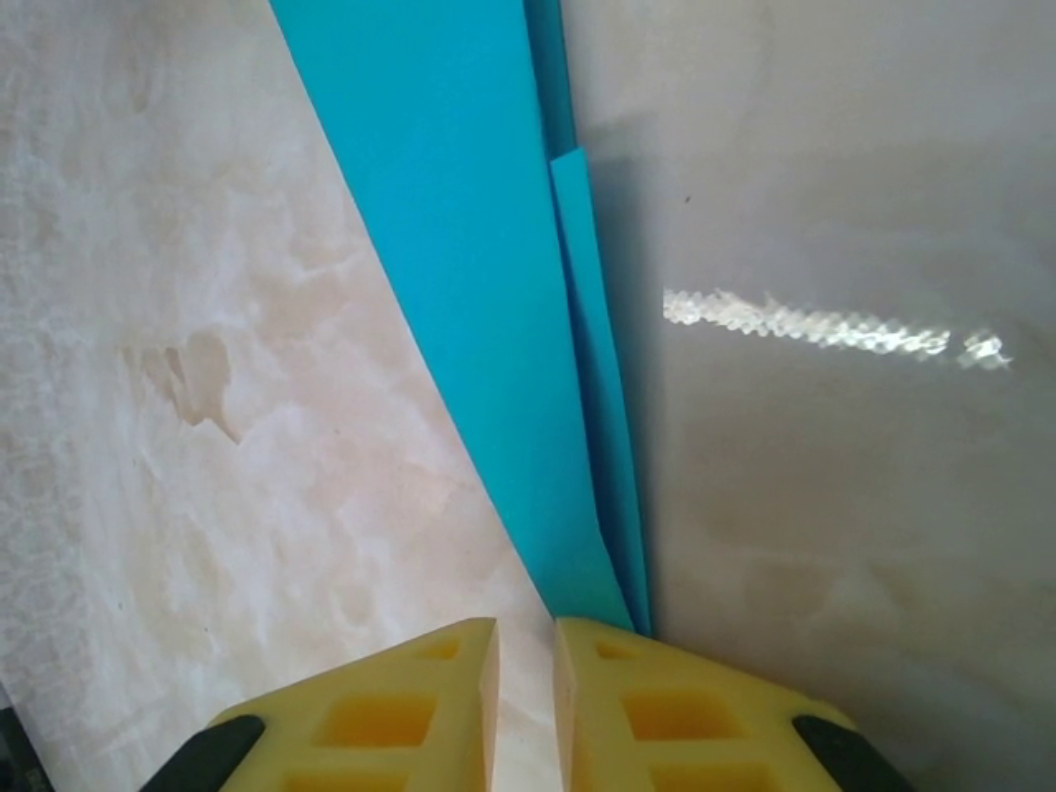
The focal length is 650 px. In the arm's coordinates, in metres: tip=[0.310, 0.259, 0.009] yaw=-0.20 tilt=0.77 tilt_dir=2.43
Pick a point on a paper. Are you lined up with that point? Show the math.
Paper: at (479, 281)
Going straight down, the gripper lands at: (552, 636)
Offset right in the picture: about -0.004 m
Offset up in the picture: about 0.051 m
Picture right, in the arm's axes = (cos(yaw), sin(yaw)) = (cos(-0.20), sin(-0.20)) = (0.980, -0.199)
Picture up, in the arm's axes = (-sin(yaw), cos(yaw)) = (0.199, 0.980)
Move = offset right * picture right + offset up * picture up = -0.004 * (0.980, -0.199) + 0.051 * (0.199, 0.980) = (0.006, 0.051) m
Goal = tip + move = (0.310, 0.259) + (0.006, 0.051) = (0.316, 0.310) m
Length of the move = sqrt(0.006^2 + 0.051^2) = 0.051 m
Lined up (within 0.02 m)? 0.051 >= 0.02, so no
